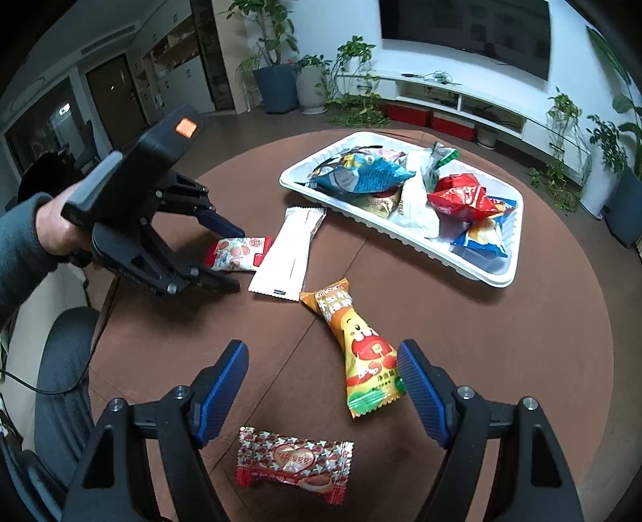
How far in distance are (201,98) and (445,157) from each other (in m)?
3.706

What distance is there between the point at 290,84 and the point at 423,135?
2.183 metres

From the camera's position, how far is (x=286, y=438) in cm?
13.5

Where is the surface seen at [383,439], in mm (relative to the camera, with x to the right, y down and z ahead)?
(40, 105, 132)

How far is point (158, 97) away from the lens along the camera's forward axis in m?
2.708

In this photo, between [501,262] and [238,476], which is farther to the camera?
[501,262]

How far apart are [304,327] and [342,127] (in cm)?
192.8

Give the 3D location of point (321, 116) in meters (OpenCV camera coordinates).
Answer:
(-0.005, -1.473, 1.892)

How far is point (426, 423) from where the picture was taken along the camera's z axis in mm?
74

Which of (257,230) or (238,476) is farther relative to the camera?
(257,230)

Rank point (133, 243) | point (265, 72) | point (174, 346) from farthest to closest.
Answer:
point (265, 72) → point (174, 346) → point (133, 243)

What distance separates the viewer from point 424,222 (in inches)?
8.39

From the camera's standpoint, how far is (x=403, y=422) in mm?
137

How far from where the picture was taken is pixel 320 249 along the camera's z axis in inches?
9.38

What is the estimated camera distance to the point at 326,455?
0.412 ft

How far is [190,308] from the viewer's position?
0.687 feet

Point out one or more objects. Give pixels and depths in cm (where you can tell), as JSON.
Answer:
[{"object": "grey chair", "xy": [32, 318]}, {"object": "orange packet", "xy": [360, 349], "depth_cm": 13.4}, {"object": "dark red star-patterned packet", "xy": [293, 461], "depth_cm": 11.9}, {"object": "tray", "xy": [481, 277], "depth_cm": 17.6}]

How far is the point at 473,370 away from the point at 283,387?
0.143 metres
